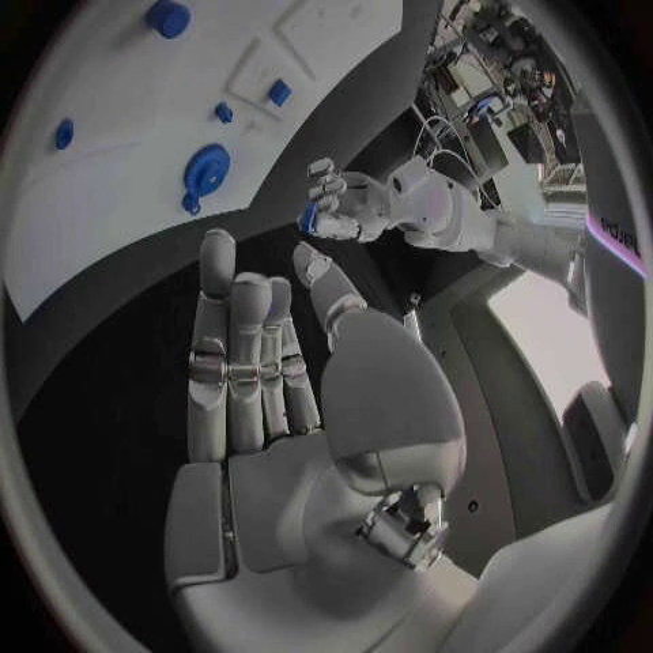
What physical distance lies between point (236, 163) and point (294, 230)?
1193 millimetres

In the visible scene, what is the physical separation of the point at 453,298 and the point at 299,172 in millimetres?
2904

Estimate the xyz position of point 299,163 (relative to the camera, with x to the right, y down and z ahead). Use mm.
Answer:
(-48, -284, 341)

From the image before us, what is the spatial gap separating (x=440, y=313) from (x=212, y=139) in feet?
9.968

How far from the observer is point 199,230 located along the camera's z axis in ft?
0.858

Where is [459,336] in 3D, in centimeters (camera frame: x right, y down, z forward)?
(175.5, 11.4, 195.2)

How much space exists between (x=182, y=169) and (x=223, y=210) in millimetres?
132

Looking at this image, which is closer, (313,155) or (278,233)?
(313,155)

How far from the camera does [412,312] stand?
3.017 metres

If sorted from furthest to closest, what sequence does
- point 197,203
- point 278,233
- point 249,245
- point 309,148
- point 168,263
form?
point 278,233
point 249,245
point 309,148
point 168,263
point 197,203

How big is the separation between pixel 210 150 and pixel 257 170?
0.128 metres

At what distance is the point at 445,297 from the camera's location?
255.6 centimetres

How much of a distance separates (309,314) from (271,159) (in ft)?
2.764

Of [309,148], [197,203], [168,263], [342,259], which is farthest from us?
[342,259]

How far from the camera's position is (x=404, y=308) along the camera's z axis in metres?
3.095

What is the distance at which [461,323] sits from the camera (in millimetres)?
2022

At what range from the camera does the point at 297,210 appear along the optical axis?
1.951ft

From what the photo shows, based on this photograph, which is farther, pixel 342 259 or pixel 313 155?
pixel 342 259

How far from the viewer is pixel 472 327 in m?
1.839

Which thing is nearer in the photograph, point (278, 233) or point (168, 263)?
point (168, 263)

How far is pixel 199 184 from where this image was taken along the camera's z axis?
0.163 metres

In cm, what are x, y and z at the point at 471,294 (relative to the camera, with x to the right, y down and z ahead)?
(218.5, -36.4, 213.2)

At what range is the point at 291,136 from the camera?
239mm
